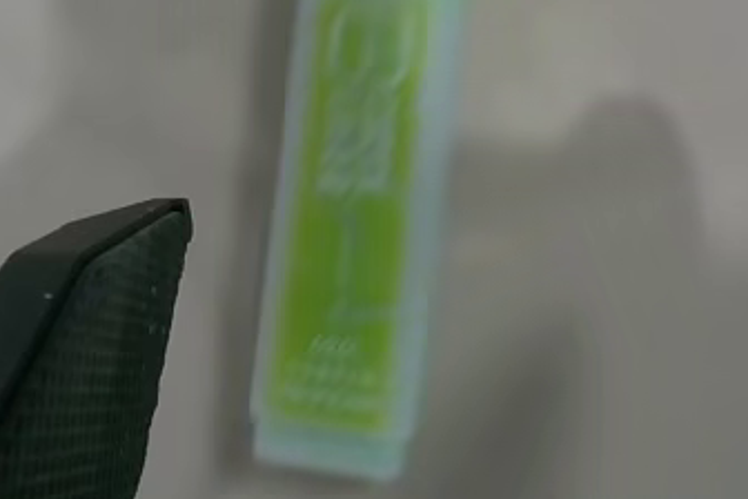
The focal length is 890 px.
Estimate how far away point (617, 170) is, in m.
0.136
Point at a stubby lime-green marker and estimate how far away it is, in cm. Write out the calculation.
Position in the image: (350, 279)
Endpoints: (290, 90), (453, 110)
Size in the image = √((453 - 290)² + (110 - 90)²) = 164 px
True size ≈ 2.4 cm
Distance = focal length · true size / size in the image = 890 · 2.4 / 164 = 13.0 cm
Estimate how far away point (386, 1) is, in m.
0.126
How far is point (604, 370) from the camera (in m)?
0.136
